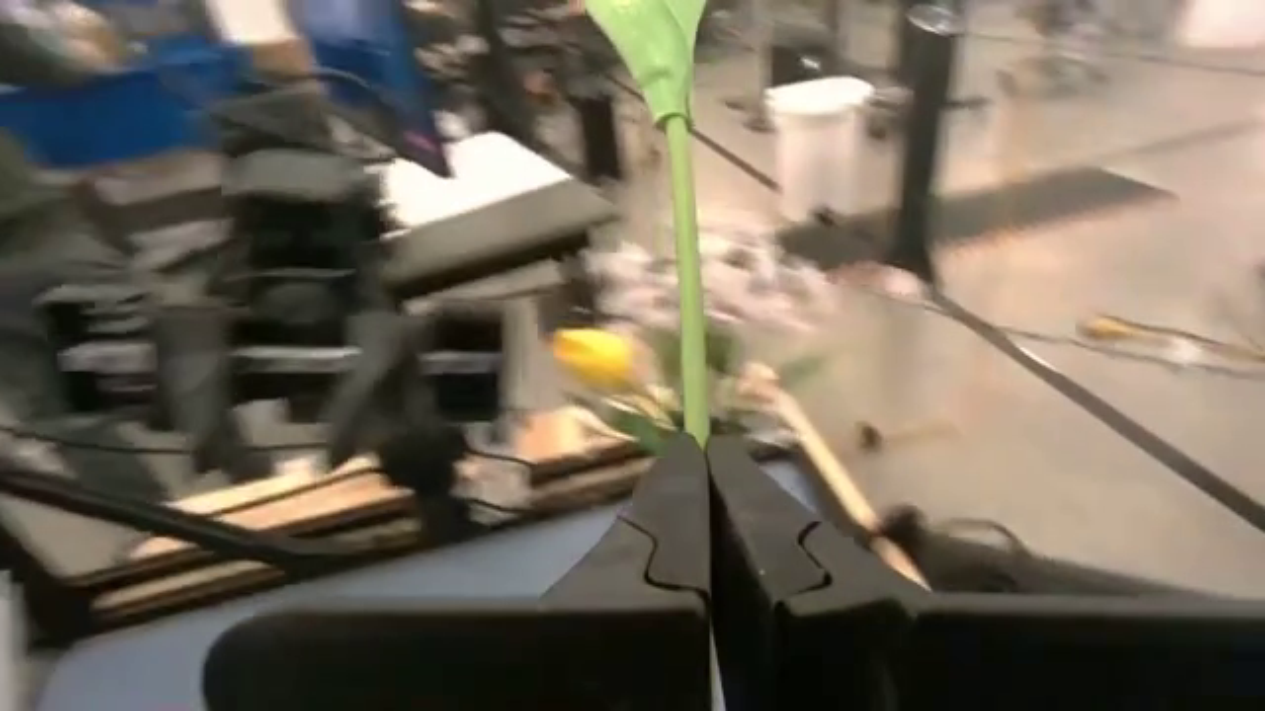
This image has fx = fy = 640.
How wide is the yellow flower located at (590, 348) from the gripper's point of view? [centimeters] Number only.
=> 4.2
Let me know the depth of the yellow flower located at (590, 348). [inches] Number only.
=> 14.0
